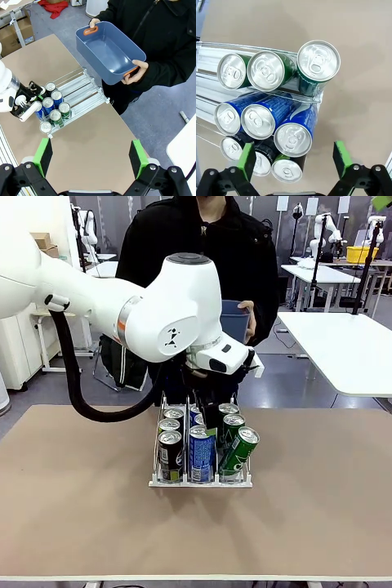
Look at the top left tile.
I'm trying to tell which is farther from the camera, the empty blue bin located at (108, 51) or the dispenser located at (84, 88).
The dispenser
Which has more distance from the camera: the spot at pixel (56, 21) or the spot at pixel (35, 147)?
The spot at pixel (56, 21)
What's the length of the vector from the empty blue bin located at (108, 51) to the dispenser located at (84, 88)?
About 10.7 in
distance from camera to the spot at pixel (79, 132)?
About 28.8 in
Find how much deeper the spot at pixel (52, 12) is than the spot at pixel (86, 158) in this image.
About 68.7 in
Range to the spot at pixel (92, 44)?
About 26.3 in
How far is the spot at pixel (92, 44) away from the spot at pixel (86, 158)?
About 21.8 in
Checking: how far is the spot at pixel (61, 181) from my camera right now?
About 24.2 in
